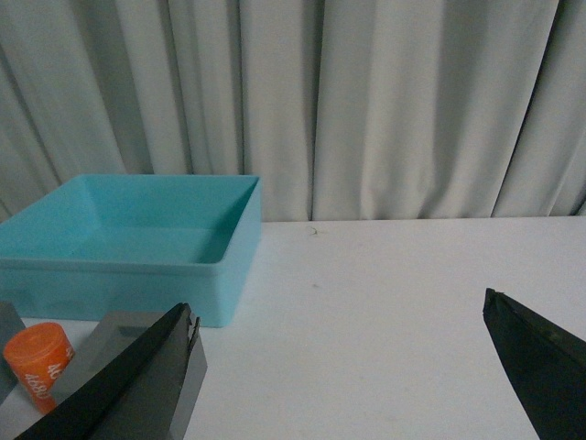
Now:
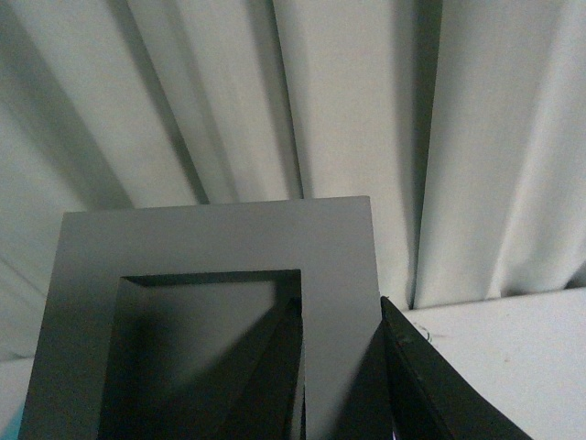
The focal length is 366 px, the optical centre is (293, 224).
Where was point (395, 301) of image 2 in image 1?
[300, 212]
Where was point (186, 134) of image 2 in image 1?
[184, 50]
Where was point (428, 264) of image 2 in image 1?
[321, 178]
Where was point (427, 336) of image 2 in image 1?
[314, 232]
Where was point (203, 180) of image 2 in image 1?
[187, 83]
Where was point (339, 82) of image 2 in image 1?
[272, 37]
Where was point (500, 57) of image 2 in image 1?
[353, 38]
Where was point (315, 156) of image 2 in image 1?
[255, 78]
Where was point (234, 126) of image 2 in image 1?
[212, 48]
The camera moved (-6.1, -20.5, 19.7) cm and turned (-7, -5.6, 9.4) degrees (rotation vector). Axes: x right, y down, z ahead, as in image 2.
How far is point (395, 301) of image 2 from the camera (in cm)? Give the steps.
Same point in image 1: (300, 212)
Lens distortion: small
Without the rotation = (300, 212) rotated by (7, 5.6, -9.4) degrees = (330, 163)
Shift in y = 163 - 301 = -138 px
Pixels from centre = 163 - 224 = -61 px
Depth = (focal length * move down - pixels from centre * move ahead) / shift = (366 * (-20.5) - (-61) * 19.7) / (-138) = (-7503 - (-1201.7)) / (-138) = -6301.3 / (-138) = 45.7 cm
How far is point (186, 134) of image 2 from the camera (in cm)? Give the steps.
Same point in image 1: (184, 50)
Lens distortion: small
Without the rotation = (184, 50) rotated by (7, 5.6, -9.4) degrees = (185, 16)
Shift in y = 16 - 134 = -118 px
Pixels from centre = 16 - 224 = -208 px
Depth = (focal length * move down - pixels from centre * move ahead) / shift = (366 * (-20.5) - (-208) * 19.7) / (-118) = (-7503 - (-4097.6)) / (-118) = -3405.4 / (-118) = 28.9 cm
